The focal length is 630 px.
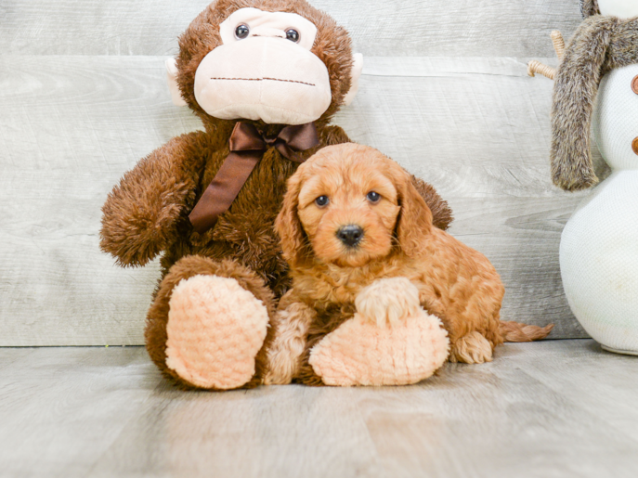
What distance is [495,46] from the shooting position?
121cm

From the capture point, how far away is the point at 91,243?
116cm

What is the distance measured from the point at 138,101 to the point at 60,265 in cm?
34

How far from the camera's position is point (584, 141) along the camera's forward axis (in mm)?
988

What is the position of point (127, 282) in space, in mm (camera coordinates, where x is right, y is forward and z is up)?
(-357, 1166, -81)

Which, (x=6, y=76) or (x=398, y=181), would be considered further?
(x=6, y=76)

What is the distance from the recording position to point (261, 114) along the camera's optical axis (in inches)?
35.9

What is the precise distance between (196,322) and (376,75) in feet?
2.11

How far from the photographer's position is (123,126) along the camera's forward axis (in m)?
1.16

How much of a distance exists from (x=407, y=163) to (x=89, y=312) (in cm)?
66

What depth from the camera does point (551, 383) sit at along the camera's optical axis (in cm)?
84

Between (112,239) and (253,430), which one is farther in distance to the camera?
(112,239)

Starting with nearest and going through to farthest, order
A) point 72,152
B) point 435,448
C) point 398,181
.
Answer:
1. point 435,448
2. point 398,181
3. point 72,152

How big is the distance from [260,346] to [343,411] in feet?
0.48

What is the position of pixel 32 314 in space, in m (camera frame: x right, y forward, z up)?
(-0.54, 1.17, -0.14)

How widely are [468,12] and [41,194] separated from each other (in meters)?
0.88

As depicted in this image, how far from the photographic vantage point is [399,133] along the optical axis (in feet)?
3.90

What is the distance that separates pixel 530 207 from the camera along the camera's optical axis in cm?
121

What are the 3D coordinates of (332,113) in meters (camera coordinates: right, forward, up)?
(0.02, 1.02, 0.21)

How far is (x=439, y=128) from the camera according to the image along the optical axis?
120 cm

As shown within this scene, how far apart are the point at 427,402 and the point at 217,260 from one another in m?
0.36

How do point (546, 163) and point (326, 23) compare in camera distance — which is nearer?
point (326, 23)

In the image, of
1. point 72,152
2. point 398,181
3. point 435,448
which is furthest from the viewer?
point 72,152
